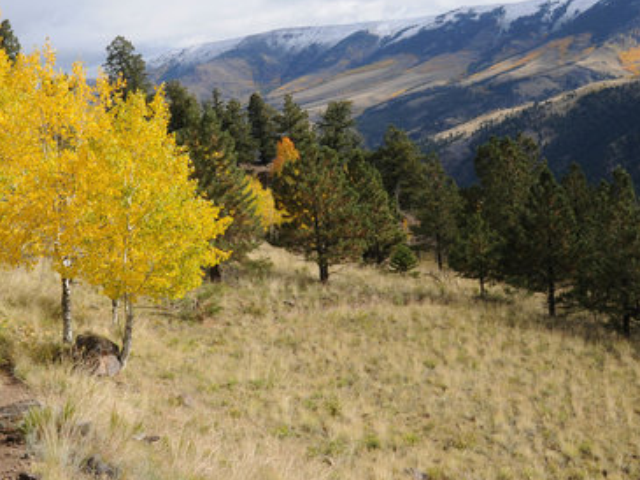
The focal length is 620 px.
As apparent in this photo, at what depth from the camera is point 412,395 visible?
24626mm

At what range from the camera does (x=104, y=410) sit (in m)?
10.4

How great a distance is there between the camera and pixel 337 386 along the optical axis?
24.1 metres

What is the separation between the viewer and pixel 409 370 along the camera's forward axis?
26838 mm

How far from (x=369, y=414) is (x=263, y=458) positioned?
1140 cm

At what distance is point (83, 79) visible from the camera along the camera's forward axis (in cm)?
1910

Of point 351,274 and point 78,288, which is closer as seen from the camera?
point 78,288

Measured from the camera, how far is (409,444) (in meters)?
20.6

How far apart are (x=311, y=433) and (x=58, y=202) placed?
10.3 metres

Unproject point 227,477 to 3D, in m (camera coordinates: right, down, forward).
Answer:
(-1.43, 3.47, 9.25)

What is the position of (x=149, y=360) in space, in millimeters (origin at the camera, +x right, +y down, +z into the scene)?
(-5974, 4129, 21024)

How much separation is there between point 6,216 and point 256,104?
202 ft

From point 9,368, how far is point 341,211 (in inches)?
1030

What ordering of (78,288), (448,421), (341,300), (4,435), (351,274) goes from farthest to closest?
(351,274), (341,300), (78,288), (448,421), (4,435)

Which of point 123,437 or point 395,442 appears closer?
point 123,437

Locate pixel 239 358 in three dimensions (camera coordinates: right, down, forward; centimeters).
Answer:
(-333, 461, 2448)

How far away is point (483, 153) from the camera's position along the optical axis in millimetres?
63073

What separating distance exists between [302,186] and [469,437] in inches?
784

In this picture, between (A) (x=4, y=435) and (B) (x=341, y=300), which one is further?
(B) (x=341, y=300)

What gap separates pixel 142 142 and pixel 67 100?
3.02 m

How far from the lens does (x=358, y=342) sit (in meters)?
29.2

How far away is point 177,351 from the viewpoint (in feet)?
76.2

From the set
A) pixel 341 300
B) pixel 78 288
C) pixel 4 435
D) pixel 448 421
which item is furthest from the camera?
pixel 341 300
